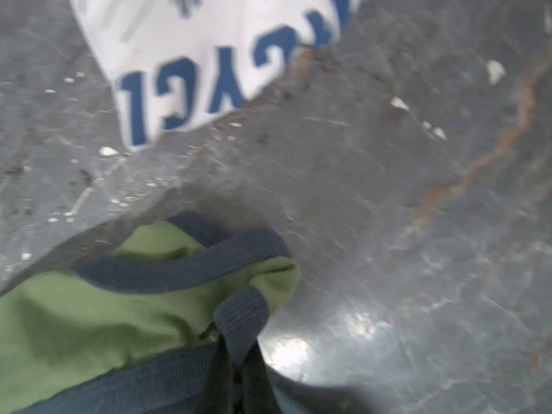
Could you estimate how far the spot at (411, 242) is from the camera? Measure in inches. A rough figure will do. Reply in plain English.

From the lens, the spot at (411, 242) is about 5 inches away.

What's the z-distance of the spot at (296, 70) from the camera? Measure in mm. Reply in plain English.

The distance between the lens and the spot at (296, 70) is 126 millimetres.

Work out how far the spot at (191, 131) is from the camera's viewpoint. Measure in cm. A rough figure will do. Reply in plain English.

Relative to the camera, the spot at (191, 131) sits at a depth of 12 centimetres.

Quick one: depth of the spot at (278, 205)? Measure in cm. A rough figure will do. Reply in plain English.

The distance from the camera to the spot at (278, 205) is 13 centimetres.

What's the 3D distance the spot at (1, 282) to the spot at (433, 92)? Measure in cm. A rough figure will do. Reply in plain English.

Measured in 3D, the distance from the spot at (1, 282) to the spot at (433, 92) is 26 centimetres.

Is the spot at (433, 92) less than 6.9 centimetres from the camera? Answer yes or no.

No

